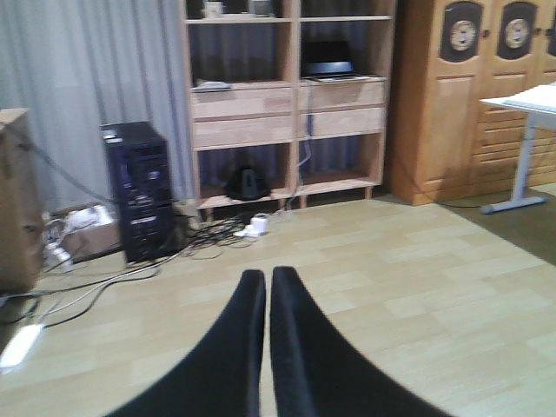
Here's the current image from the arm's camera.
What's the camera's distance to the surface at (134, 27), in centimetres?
Approximately 243 cm
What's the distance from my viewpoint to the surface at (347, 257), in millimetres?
Approximately 2087 mm
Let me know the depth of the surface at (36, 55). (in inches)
Approximately 92 in
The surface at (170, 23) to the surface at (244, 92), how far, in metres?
Approximately 0.64 m
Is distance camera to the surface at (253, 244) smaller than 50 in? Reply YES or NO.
NO
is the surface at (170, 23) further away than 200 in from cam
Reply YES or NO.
NO
